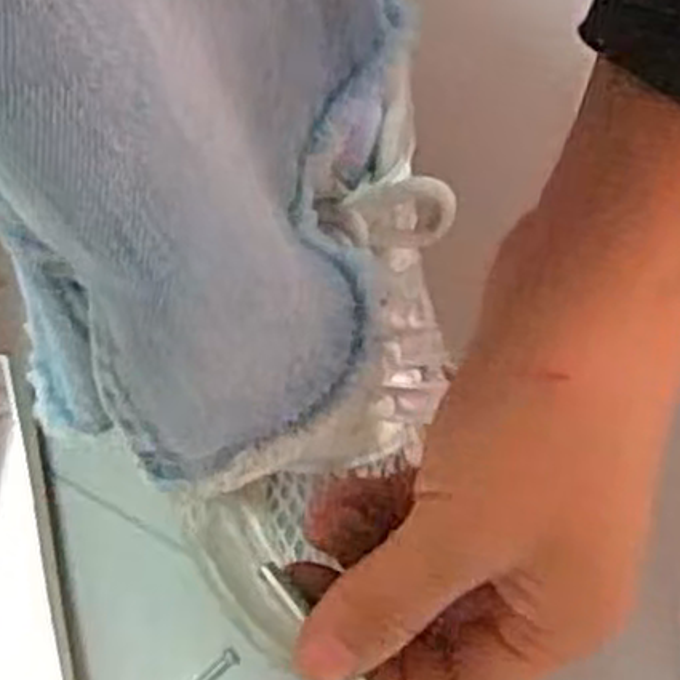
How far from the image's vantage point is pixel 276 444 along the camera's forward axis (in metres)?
0.227

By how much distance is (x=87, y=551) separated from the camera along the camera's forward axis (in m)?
0.399

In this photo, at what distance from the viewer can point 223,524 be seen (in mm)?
361

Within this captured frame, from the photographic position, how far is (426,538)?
233mm

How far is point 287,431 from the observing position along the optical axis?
22.8cm

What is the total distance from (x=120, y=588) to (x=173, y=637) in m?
0.025

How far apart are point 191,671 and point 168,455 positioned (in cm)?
18.2

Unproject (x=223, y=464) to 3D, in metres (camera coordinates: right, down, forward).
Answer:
(-0.022, 0.023, 0.222)

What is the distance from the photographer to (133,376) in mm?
196

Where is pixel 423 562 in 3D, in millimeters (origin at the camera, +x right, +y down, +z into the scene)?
(16, 44, 233)

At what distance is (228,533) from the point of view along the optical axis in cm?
35.9

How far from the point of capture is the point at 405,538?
23.6 centimetres

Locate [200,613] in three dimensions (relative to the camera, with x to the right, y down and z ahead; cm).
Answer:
(-4.5, 8.9, 38.6)

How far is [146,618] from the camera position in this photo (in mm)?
387

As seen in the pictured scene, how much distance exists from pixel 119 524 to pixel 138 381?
0.216 meters

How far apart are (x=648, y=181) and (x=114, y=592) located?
0.250m
